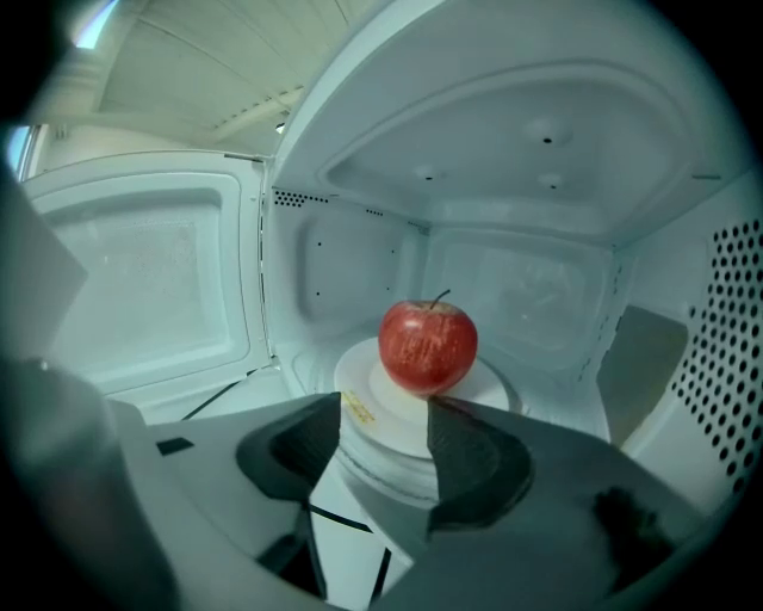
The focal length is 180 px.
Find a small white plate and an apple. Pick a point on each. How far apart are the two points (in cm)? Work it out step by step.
Small white plate: at (398, 412), depth ~ 12.4 cm
Apple: at (427, 340), depth ~ 10.9 cm
Gap across the image ~ 6.1 cm
Depth gap = 12.4 - 10.9 = 1.5 cm
Distance = sqrt(gap across the image**2 + depth gap**2) = sqrt(6.1**2 + 1.5**2) = 6.3 cm
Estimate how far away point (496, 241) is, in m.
0.22
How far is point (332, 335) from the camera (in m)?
0.23
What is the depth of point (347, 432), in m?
0.11
